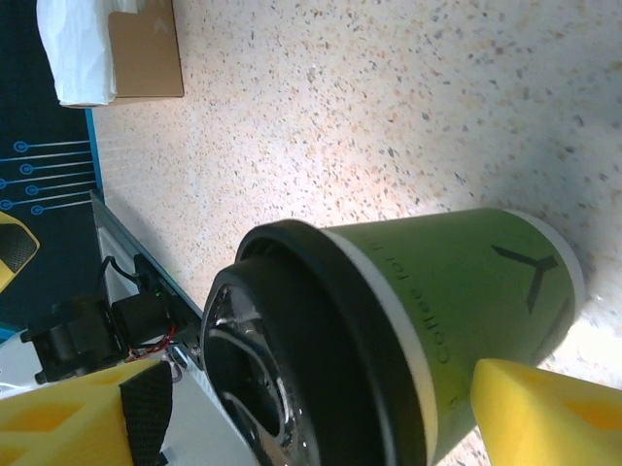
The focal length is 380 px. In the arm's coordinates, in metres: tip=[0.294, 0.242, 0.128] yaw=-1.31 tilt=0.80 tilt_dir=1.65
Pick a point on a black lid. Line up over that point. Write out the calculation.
Black lid: at (307, 369)
Where the gripper would land: (318, 378)
Offset right in the picture ~ 0.007 m (as if seen from straight overhead; perspective puts the point's pixel left of the landing spot)
Offset up in the picture ~ 0.012 m
Picture right, in the arm's axes = (cos(yaw), sin(yaw)) = (cos(-1.31), sin(-1.31)) = (0.258, -0.966)
Picture up, in the arm's axes = (-sin(yaw), cos(yaw)) = (0.966, 0.258)
Move = offset right * picture right + offset up * picture up = 0.007 * (0.258, -0.966) + 0.012 * (0.966, 0.258) = (0.013, -0.004) m
Target = tip + move = (0.294, 0.242) + (0.013, -0.004) = (0.307, 0.238) m
Distance to move = sqrt(0.013**2 + (-0.004)**2) = 0.014 m
Lined up before moving (within 0.02 m)? 0.014 < 0.02, so yes
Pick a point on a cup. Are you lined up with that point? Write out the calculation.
Cup: at (346, 334)
Where the gripper would land: (318, 378)
Offset right in the picture ~ 0.008 m
Offset up in the picture ~ 0.015 m
Picture right, in the arm's axes = (cos(yaw), sin(yaw)) = (cos(-1.31), sin(-1.31)) = (0.258, -0.966)
Picture up, in the arm's axes = (-sin(yaw), cos(yaw)) = (0.966, 0.258)
Move = offset right * picture right + offset up * picture up = 0.008 * (0.258, -0.966) + 0.015 * (0.966, 0.258) = (0.017, -0.004) m
Target = tip + move = (0.294, 0.242) + (0.017, -0.004) = (0.311, 0.238) m
Distance to move = sqrt(0.017**2 + (-0.004)**2) = 0.017 m
Lined up (within 0.02 m)? 0.017 < 0.02, so yes
